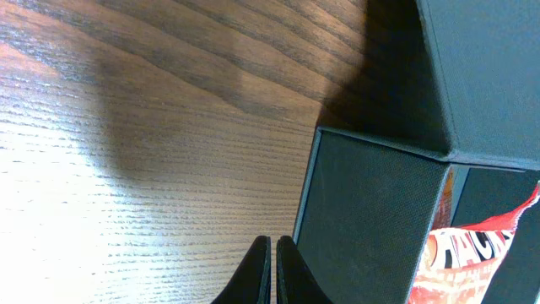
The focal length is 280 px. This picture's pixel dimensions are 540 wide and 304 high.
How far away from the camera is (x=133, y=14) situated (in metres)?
0.113

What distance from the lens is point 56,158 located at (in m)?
0.113

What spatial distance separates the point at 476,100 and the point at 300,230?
0.408 ft

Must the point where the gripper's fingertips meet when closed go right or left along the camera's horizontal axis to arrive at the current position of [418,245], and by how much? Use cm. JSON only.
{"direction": "right", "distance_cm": 6.7}

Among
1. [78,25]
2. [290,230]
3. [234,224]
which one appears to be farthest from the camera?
[290,230]

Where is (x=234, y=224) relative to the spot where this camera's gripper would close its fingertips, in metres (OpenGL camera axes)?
(-0.021, -0.009, -0.067)

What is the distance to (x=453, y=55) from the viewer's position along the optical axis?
0.134 m

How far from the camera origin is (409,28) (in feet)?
0.621

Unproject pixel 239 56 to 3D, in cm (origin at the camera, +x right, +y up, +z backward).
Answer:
(-1.6, 4.9, -13.8)

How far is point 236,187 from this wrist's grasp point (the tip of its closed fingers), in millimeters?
65

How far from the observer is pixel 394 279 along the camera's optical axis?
0.424ft

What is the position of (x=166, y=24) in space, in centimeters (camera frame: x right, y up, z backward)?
(-4.6, 5.6, -11.9)

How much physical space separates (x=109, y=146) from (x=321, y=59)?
0.121 meters

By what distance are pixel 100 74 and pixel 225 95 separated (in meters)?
0.055

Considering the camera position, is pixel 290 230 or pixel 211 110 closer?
pixel 211 110

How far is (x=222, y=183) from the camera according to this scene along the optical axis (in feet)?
0.496

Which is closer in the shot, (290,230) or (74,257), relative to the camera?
(74,257)

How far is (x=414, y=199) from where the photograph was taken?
124mm

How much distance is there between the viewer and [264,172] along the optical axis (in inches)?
6.40

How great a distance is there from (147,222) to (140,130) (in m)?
0.047

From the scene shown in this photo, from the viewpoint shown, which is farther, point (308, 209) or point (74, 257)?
point (308, 209)

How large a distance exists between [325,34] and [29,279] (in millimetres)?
189

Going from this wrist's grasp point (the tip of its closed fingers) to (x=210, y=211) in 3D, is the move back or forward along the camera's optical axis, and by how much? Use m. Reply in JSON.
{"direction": "forward", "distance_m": 0.057}

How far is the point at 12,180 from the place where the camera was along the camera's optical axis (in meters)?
0.108

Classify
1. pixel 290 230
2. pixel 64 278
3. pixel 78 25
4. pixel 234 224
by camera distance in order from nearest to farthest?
1. pixel 78 25
2. pixel 64 278
3. pixel 234 224
4. pixel 290 230

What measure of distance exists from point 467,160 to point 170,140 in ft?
0.444

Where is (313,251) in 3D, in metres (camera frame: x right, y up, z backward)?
(0.027, -0.064, -0.177)
